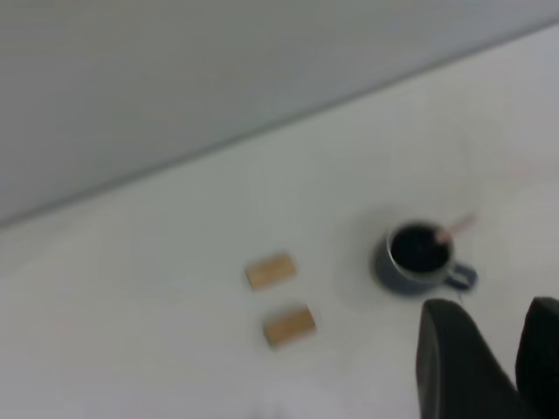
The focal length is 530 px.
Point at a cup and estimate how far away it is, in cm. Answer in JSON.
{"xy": [412, 265], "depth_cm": 64.7}
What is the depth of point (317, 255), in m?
0.72
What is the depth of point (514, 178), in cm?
75.4
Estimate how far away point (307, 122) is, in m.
0.79
